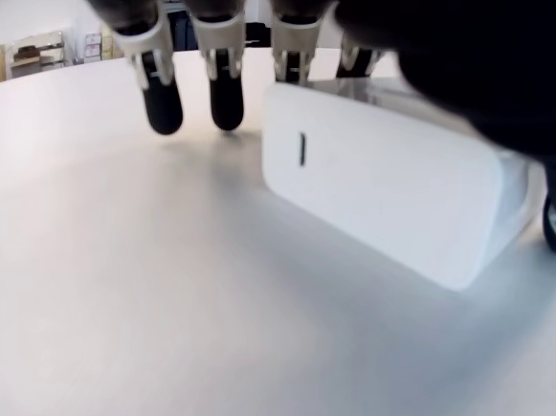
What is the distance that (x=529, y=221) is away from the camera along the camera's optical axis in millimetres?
96

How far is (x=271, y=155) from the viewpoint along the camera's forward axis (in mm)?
104

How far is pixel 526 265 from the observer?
80 mm

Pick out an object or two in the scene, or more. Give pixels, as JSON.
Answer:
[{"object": "charger", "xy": [382, 195]}]

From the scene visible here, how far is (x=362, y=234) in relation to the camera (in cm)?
8.6

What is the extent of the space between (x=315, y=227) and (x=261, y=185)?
2.8 centimetres

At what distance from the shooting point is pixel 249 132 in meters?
0.164

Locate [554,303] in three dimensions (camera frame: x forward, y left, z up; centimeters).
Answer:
(6.7, -6.0, -2.0)

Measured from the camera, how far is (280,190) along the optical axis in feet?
0.349

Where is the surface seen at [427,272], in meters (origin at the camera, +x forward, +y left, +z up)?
(0.077, -0.031, -0.013)

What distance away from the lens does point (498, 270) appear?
7.8 cm

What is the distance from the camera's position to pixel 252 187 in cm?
11.2

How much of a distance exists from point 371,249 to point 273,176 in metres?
0.036
